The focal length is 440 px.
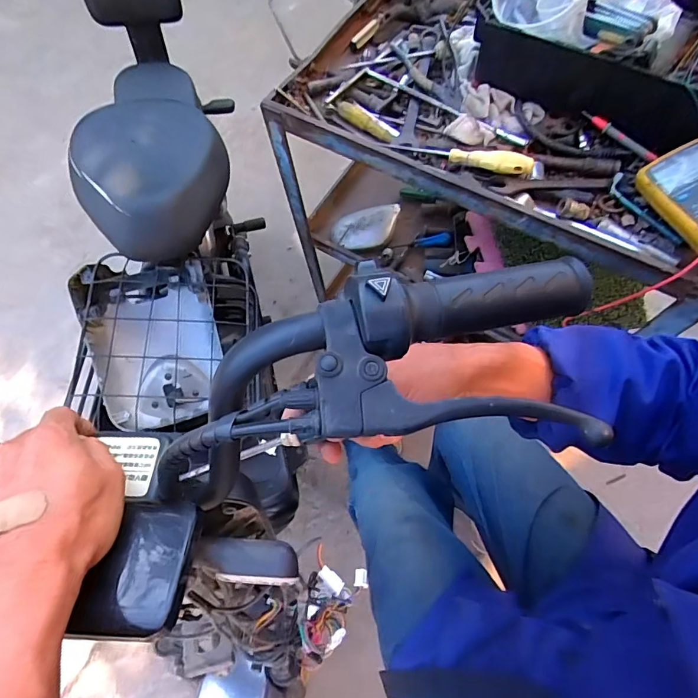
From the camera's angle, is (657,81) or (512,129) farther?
(512,129)

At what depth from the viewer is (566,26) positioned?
1.810 ft

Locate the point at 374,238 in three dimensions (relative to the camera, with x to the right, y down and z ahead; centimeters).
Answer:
(5.3, -22.8, 92.0)

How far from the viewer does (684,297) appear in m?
0.509

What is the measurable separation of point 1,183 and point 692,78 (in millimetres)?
1903

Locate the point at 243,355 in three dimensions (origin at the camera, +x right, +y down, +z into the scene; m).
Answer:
(-0.059, 0.003, 0.249)

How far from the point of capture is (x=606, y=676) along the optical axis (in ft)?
0.906

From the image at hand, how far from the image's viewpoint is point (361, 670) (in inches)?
38.11

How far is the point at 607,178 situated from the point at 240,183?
115.0 cm

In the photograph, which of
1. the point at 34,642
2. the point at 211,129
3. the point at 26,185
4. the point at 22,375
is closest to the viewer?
the point at 34,642

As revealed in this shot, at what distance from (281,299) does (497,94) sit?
33.45 inches

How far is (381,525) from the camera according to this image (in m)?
0.622

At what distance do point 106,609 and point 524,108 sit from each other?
0.721m

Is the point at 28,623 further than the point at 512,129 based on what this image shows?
No

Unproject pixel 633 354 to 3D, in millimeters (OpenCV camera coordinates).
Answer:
(243, 5, 380)

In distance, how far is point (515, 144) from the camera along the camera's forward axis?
59.5 cm

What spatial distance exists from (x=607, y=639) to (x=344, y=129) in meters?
0.636

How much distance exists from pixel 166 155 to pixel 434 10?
19.53 inches

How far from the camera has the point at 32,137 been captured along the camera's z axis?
151.2 centimetres

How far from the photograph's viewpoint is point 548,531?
546 mm

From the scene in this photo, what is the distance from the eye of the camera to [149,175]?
2.121 feet

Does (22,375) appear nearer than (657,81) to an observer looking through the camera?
No

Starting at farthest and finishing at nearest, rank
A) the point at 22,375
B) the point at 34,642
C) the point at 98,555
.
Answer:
1. the point at 22,375
2. the point at 98,555
3. the point at 34,642
